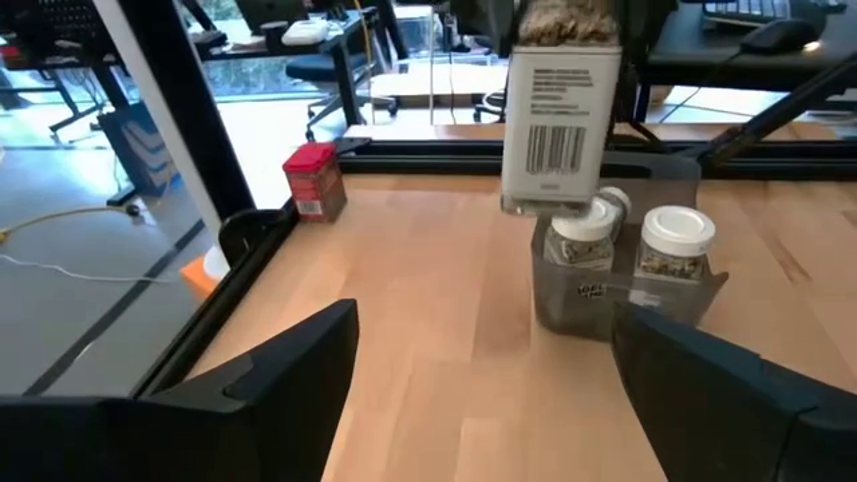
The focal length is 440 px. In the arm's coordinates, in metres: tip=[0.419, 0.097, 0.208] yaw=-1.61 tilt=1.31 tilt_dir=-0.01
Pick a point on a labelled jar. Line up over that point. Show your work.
Labelled jar: pixel (563, 127)
Where the gripper would land: below the picture
Offset right in the picture: about 0.047 m
Offset up in the picture: about 0.103 m
Picture right, in the arm's axes = (cos(yaw), sin(yaw)) = (cos(-1.61), sin(-1.61)) = (-0.039, -0.999)
Picture up, in the arm's axes = (-sin(yaw), cos(yaw)) = (0.999, -0.039)
Move = offset right * picture right + offset up * picture up = 0.047 * (-0.039, -0.999) + 0.103 * (0.999, -0.039) = (0.101, -0.051) m
Goal = tip + move = (0.419, 0.097) + (0.101, -0.051) = (0.520, 0.046) m
Distance to move = sqrt(0.101^2 + (-0.051)^2) = 0.113 m
Lined up already (within 0.02 m)? 0.113 >= 0.02, so no
